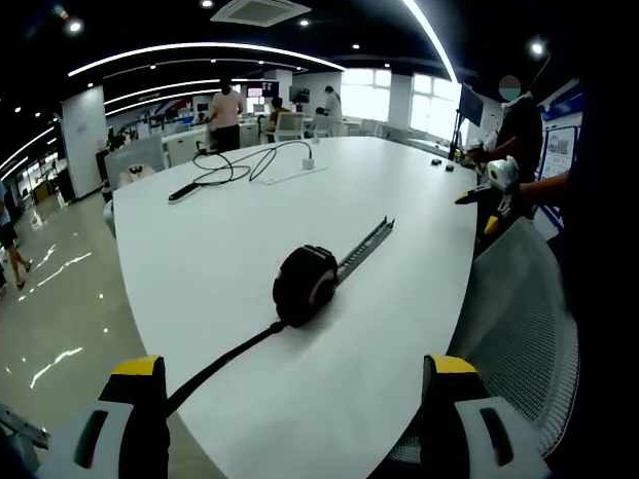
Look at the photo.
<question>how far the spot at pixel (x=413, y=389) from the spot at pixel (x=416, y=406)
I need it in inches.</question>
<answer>Just about 1.0in.</answer>
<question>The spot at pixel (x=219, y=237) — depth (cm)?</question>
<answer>It's 42.2cm away.</answer>
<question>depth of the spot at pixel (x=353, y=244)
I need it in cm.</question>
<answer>About 45.7cm.</answer>
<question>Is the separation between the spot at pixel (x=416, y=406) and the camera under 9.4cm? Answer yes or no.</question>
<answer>No</answer>
